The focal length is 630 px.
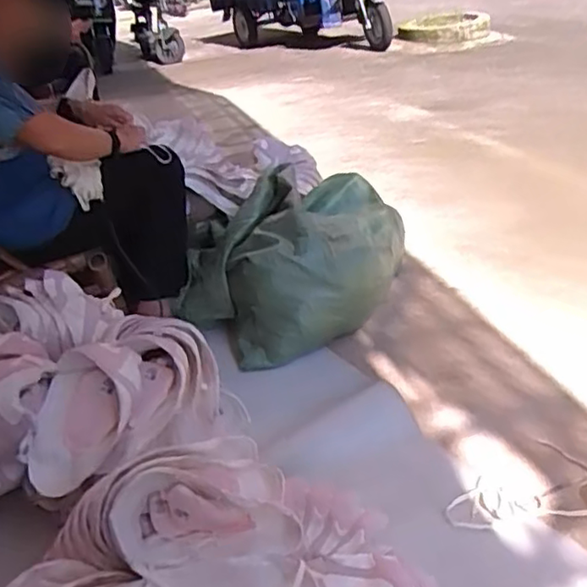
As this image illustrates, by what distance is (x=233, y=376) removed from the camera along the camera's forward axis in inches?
53.36

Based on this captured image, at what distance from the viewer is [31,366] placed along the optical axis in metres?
0.970

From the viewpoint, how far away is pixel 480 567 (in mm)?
914

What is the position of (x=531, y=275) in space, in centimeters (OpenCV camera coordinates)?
(66.1, -5.0, 169.8)

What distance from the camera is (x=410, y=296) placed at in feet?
5.188

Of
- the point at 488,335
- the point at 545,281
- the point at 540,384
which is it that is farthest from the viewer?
the point at 545,281

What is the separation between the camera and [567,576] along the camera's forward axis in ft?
2.871

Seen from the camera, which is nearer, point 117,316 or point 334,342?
point 117,316

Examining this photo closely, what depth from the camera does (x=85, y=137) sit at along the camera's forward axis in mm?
1200

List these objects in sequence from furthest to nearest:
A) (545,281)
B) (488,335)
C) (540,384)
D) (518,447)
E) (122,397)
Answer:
1. (545,281)
2. (488,335)
3. (540,384)
4. (518,447)
5. (122,397)

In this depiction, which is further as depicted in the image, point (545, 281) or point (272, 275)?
point (545, 281)

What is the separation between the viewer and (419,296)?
5.198 ft

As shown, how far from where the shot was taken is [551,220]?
1.919 m

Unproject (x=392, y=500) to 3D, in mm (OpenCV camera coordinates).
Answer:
(171, 354, 1080)

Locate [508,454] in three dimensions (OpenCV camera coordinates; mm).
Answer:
(382, 286, 1099)

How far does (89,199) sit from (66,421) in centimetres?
54.7

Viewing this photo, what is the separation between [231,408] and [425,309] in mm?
586

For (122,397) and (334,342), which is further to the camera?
(334,342)

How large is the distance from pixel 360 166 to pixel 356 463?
1634mm

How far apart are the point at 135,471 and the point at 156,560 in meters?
0.105

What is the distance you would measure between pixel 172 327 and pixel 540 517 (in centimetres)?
66.0

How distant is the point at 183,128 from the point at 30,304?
0.584m

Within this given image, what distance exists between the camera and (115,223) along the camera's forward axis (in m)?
1.409
